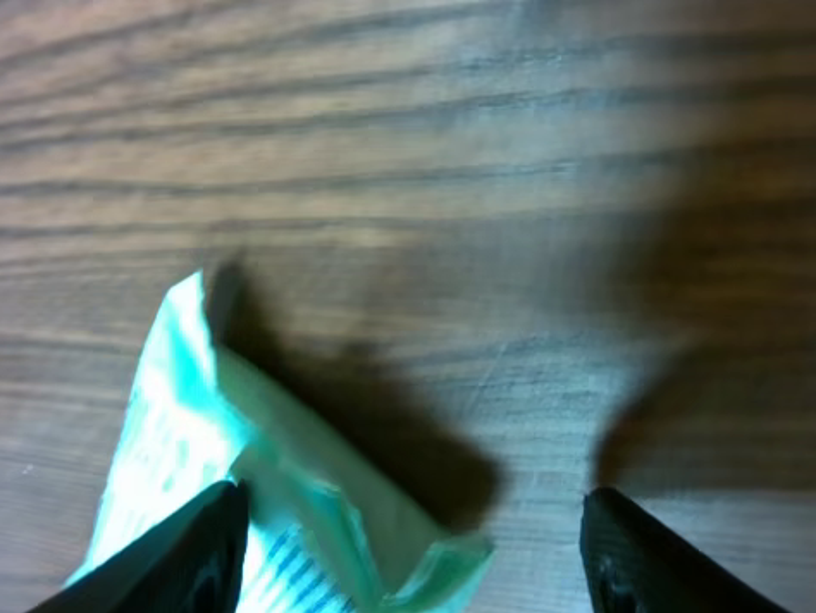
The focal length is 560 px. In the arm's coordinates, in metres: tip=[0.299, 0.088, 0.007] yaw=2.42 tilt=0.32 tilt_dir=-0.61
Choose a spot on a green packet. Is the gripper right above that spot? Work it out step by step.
Green packet: at (352, 557)
Spot straight below the gripper: (443, 453)
Gap right in the image ~ -0.011 m
Gap up in the image ~ -0.011 m
Image right, in the arm's axes = (cos(yaw), sin(yaw)) = (cos(2.42), sin(2.42)) = (-0.751, 0.661)
Image up, in the arm's axes = (-sin(yaw), cos(yaw)) = (-0.661, -0.751)
Move = gap right * image right + gap up * image up = -0.011 * (-0.751, 0.661) + (-0.011) * (-0.661, -0.751) = (0.016, 0.001) m
Goal = tip + move = (0.299, 0.088) + (0.016, 0.001) = (0.315, 0.089) m
Length of the move = sqrt(0.016**2 + 0.001**2) = 0.016 m
Lined up (within 0.02 m)? 0.016 < 0.02, so yes
